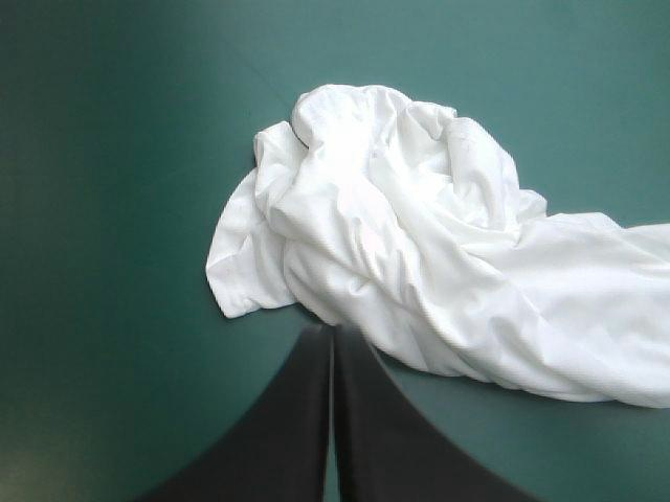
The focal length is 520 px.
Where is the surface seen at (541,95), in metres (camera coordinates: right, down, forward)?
(0.209, -0.129, 0.516)

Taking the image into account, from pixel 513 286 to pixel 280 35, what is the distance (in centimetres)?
32.5

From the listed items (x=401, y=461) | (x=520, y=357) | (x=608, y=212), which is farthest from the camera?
(x=608, y=212)

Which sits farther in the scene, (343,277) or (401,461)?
(343,277)

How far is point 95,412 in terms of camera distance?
366 mm

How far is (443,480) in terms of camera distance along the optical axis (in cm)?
6.2

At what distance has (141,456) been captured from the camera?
0.359 m

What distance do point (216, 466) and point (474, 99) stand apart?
49.1cm

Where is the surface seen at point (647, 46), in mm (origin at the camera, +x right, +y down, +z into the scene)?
(338, -192, 559)

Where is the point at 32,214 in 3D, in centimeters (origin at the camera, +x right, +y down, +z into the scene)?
(-23.6, -0.8, 41.5)

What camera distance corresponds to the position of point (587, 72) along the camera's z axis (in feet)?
1.754

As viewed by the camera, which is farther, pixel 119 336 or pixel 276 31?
pixel 276 31

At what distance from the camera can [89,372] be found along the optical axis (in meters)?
0.375

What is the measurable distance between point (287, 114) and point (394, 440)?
428 mm

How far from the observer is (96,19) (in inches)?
19.37

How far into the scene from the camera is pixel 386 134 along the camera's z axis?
452mm

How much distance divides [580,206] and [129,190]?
39.5 cm

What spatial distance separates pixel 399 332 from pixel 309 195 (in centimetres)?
12.0

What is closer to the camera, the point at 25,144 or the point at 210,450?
the point at 210,450

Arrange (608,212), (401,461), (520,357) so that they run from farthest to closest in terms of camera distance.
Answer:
(608,212) → (520,357) → (401,461)

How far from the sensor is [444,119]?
1.547 ft

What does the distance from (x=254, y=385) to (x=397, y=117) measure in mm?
257

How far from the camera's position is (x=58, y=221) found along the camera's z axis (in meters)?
0.415
